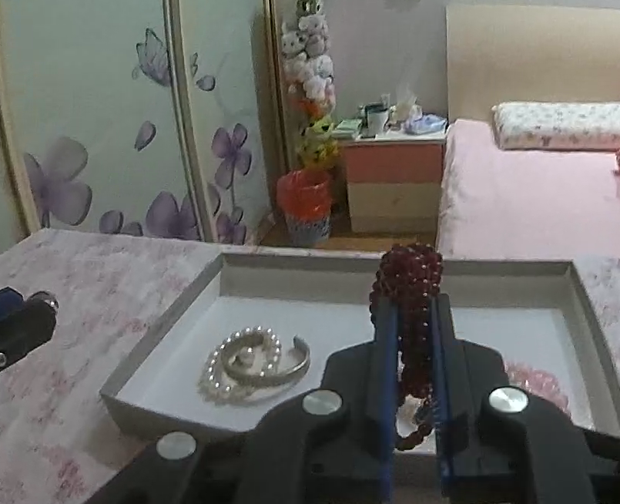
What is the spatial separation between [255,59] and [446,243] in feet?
4.707

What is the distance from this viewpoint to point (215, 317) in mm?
417

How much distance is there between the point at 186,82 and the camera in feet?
5.197

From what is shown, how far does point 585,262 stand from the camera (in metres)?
0.407

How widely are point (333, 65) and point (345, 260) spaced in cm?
202.1

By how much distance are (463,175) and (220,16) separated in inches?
46.16

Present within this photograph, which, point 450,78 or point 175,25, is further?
point 450,78

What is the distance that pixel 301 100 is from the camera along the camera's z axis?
7.093 feet

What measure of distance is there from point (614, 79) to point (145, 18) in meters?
1.987

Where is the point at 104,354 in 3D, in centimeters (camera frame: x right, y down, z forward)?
(-18.3, 9.2, 38.2)

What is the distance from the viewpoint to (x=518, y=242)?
108.0cm

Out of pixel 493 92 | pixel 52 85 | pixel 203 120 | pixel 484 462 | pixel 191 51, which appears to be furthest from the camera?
pixel 493 92

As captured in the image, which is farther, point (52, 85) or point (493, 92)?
point (493, 92)

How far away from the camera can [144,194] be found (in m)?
1.481

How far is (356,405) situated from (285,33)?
2203mm

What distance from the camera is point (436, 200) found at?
2.017 m

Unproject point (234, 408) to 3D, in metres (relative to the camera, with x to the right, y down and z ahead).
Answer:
(-0.055, 0.108, 0.314)

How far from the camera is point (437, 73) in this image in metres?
2.080

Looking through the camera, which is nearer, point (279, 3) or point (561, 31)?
point (561, 31)

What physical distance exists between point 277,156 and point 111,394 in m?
2.242

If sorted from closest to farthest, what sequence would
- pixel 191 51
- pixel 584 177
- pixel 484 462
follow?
pixel 484 462 < pixel 584 177 < pixel 191 51

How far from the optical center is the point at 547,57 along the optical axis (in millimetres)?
1814

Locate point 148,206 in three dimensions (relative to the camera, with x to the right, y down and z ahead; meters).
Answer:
(-0.542, -0.134, 1.507)
